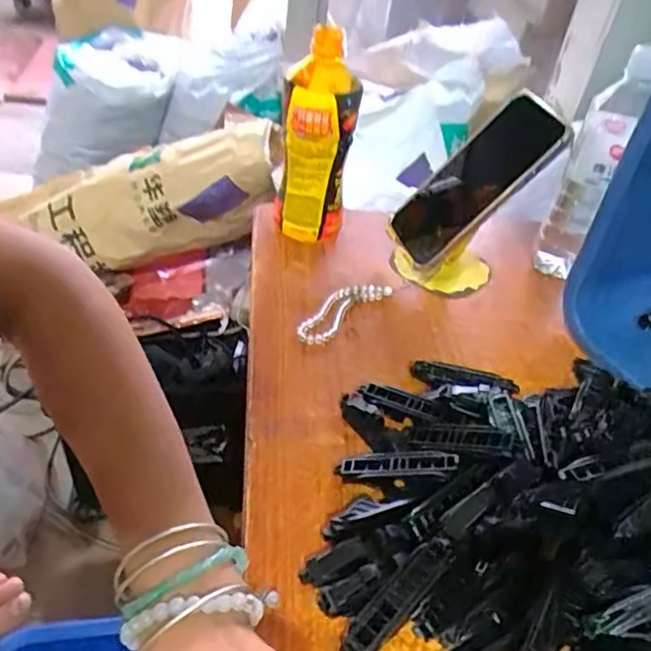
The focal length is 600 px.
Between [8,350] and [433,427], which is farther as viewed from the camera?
[8,350]

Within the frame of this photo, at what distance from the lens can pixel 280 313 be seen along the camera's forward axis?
0.508 meters

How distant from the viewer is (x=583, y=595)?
1.031 ft

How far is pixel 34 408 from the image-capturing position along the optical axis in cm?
107.9

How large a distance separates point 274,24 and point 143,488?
3.960 ft

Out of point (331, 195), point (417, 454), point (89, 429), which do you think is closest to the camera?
point (89, 429)

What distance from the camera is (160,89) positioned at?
129.5 centimetres

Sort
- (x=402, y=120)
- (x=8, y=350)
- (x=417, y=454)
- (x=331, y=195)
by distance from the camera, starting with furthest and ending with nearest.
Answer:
(x=8, y=350), (x=402, y=120), (x=331, y=195), (x=417, y=454)

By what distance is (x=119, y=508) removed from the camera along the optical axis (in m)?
0.295

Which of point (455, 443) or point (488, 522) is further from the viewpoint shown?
point (455, 443)

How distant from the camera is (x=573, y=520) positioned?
1.089 feet

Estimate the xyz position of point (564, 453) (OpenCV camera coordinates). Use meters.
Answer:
(0.152, 0.081, 0.379)

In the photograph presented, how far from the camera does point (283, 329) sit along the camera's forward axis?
499mm

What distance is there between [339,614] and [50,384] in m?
0.195

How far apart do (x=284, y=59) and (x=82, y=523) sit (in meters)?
0.969

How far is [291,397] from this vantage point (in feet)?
1.465

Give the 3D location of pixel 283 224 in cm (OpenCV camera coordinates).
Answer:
(-4.2, -10.1, 59.7)

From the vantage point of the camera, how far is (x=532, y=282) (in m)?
0.609

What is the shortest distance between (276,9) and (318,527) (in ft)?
3.898

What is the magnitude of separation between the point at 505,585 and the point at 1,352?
3.842 ft

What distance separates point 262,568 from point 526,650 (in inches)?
5.81

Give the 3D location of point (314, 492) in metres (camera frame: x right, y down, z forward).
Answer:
(-0.007, 0.107, 0.383)

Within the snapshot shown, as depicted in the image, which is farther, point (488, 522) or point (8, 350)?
point (8, 350)
